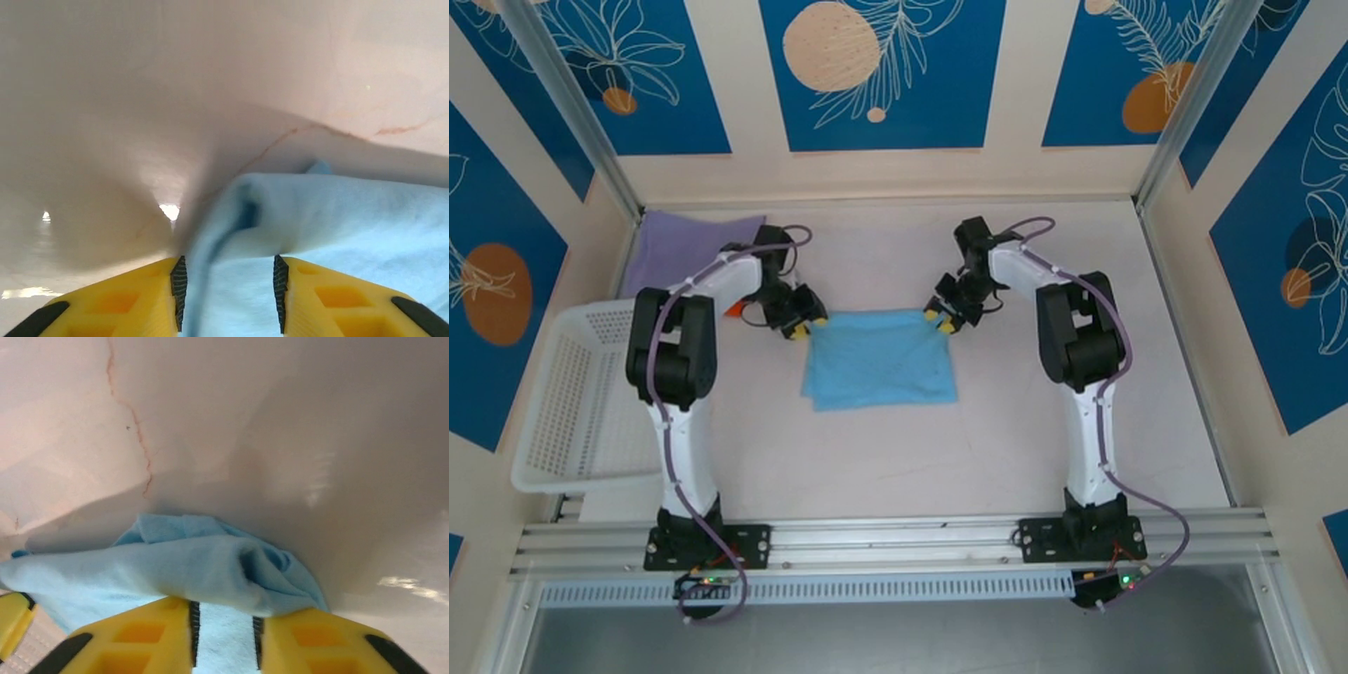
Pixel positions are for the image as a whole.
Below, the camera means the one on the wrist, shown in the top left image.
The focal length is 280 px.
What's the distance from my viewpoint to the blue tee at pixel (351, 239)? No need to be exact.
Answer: About 12 centimeters.
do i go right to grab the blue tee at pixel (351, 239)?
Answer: Yes.
